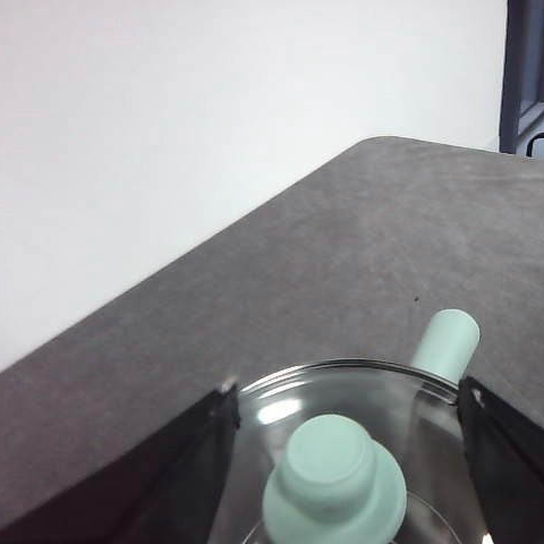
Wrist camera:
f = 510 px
I'm trying to aim at the mint-green knob located at column 336, row 486 — tell me the sideways and up/down shift. A rough figure will do.
Answer:
5 mm left and 48 mm down should do it.
How far forward of the tool tip is the mint-green knob located at column 336, row 486, along the tool axis? A rough figure will do.
Answer:
I'd say 22 mm.
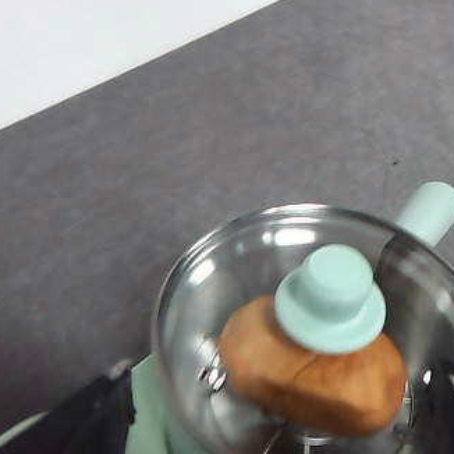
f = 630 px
How far forward of the tool tip is the mint-green knob located at column 329, row 301, along the tool axis? A rough figure will do.
Answer:
I'd say 134 mm.
